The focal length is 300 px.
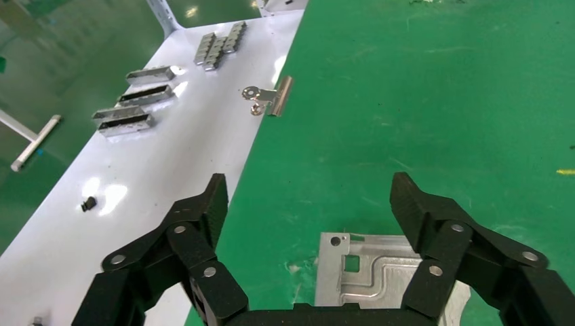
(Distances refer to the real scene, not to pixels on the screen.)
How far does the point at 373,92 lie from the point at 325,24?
7.23 inches

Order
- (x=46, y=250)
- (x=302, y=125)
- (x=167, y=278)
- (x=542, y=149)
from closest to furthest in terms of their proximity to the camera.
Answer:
(x=167, y=278)
(x=542, y=149)
(x=302, y=125)
(x=46, y=250)

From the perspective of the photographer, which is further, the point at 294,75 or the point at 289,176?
the point at 294,75

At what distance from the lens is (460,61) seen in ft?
1.142

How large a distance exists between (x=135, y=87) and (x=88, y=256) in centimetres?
41.9

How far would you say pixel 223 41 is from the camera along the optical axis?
70.9 centimetres

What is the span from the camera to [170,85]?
2.220 ft

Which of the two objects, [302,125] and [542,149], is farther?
[302,125]

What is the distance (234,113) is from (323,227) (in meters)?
0.361

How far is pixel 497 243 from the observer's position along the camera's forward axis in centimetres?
10.1

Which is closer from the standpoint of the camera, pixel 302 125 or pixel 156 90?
pixel 302 125

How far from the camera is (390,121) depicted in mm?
320

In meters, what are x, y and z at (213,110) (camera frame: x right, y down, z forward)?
(-0.148, -0.111, 0.584)

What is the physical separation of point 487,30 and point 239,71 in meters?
0.449

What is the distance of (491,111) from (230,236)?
0.290m

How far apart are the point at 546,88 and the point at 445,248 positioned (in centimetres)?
31.0

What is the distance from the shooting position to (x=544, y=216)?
22.8cm

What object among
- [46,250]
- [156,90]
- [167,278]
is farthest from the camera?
[156,90]

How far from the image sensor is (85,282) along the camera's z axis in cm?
42.8

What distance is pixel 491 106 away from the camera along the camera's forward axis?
30.0 cm

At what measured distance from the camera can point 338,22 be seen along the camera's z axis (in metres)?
0.460

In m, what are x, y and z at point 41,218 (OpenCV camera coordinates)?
(-0.451, 0.094, 0.534)

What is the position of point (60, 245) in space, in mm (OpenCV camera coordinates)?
(-378, 130, 484)
